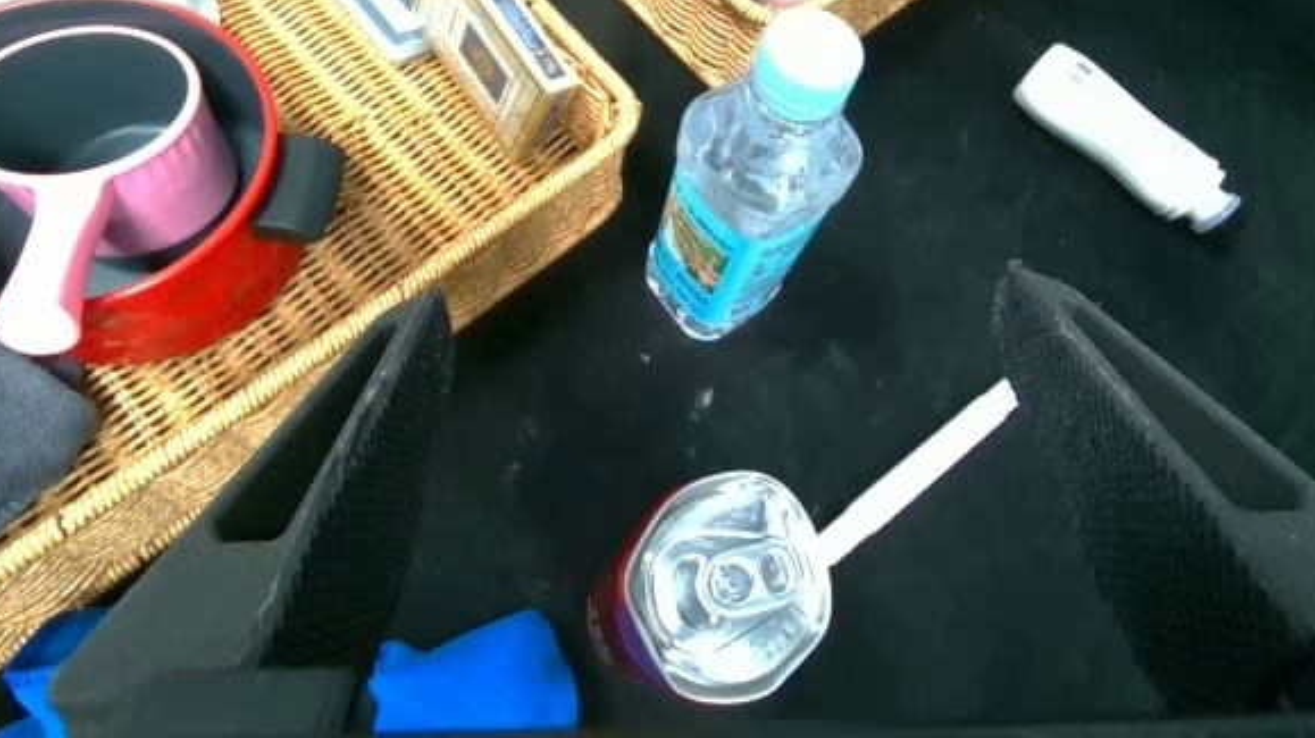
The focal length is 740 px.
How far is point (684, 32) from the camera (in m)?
0.419
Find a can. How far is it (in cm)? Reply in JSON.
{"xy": [709, 605], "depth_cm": 17.7}
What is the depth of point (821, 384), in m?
0.369
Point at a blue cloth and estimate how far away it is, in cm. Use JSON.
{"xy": [491, 682], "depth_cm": 25.5}
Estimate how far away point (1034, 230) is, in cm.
42.8
